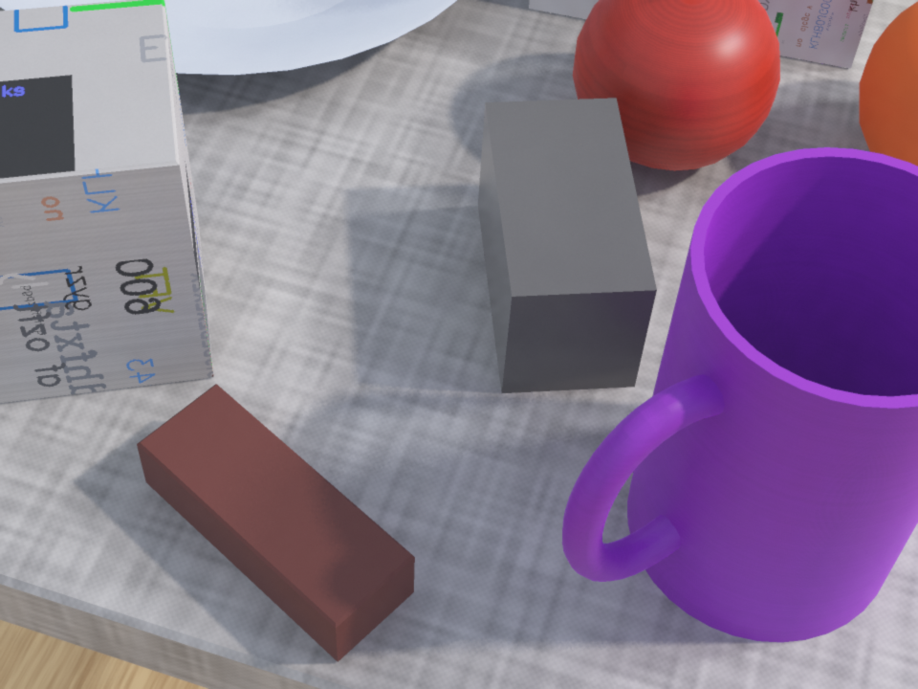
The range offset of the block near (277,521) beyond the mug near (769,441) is 6.2 centimetres.
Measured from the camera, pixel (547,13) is 56.0 centimetres away.
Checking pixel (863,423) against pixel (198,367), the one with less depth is pixel (863,423).
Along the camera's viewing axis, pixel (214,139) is 51.5 centimetres out.
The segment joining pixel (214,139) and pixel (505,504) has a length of 17.3 centimetres.
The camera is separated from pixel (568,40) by 55.1 centimetres.
